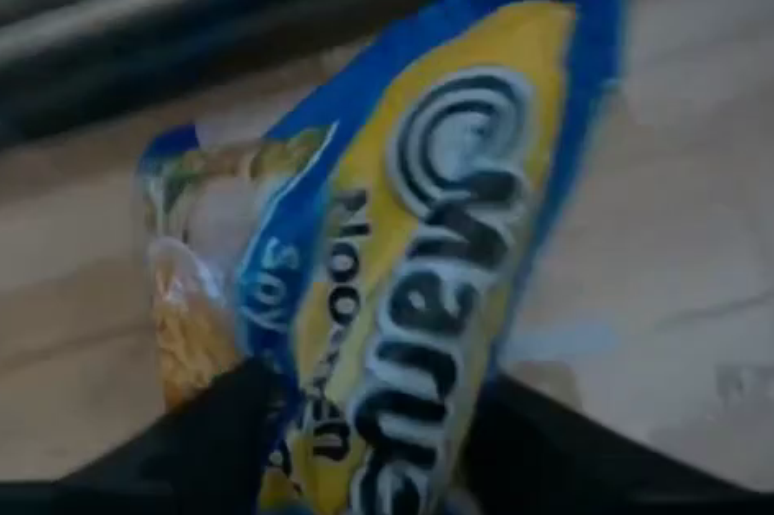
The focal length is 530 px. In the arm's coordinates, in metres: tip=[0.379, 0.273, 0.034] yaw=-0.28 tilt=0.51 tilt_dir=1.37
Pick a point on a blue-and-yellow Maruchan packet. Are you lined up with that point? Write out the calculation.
Blue-and-yellow Maruchan packet: pixel (404, 305)
Going straight down, the gripper lands at: (366, 386)
Gap right in the image: about 0.005 m
Gap up in the image: about 0.012 m
Image right, in the arm's axes = (cos(yaw), sin(yaw)) = (cos(-0.28), sin(-0.28)) = (0.961, -0.276)
Image up, in the arm's axes = (-sin(yaw), cos(yaw)) = (0.276, 0.961)
Move = gap right * image right + gap up * image up = 0.005 * (0.961, -0.276) + 0.012 * (0.276, 0.961) = (0.008, 0.010) m
Goal = tip + move = (0.379, 0.273) + (0.008, 0.010) = (0.387, 0.283) m
Length of the move = sqrt(0.008^2 + 0.010^2) = 0.013 m
Lined up (within 0.02 m)? 0.013 < 0.02, so yes
